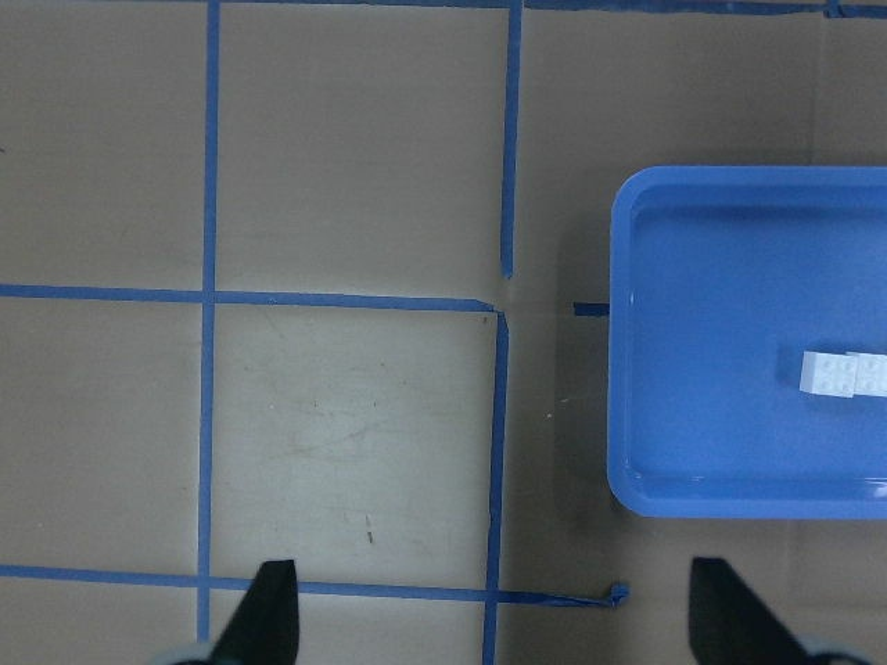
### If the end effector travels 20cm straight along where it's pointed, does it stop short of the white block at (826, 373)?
Yes

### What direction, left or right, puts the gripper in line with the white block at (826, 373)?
Right

